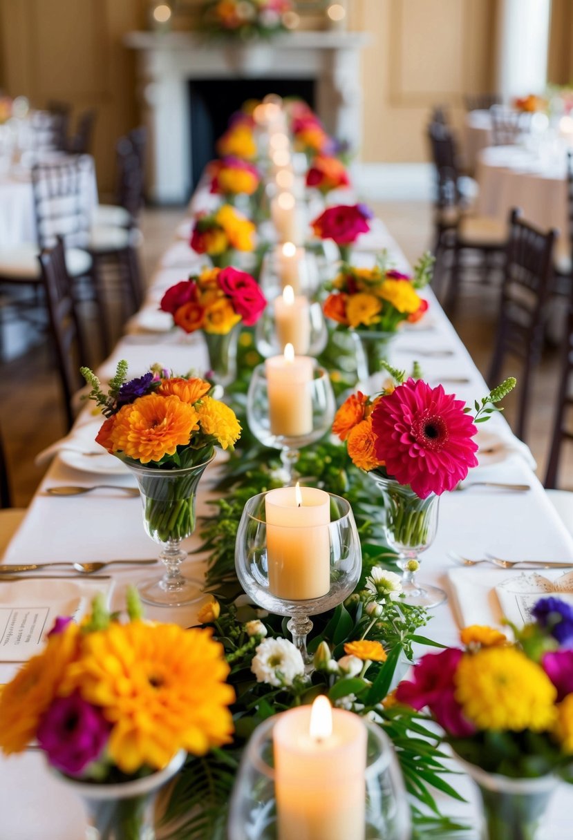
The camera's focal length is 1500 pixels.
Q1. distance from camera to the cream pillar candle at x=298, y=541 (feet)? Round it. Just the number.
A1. 5

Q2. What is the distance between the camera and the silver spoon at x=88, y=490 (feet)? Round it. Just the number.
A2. 7

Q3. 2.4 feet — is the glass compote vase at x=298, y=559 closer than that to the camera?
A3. no

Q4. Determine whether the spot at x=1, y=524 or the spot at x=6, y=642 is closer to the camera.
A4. spot at x=6, y=642

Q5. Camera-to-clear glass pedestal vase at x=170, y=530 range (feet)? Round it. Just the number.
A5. 6

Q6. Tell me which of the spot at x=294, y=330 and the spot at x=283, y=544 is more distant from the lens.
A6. spot at x=294, y=330

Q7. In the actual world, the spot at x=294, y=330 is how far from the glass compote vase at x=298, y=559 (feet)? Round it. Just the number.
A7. 3

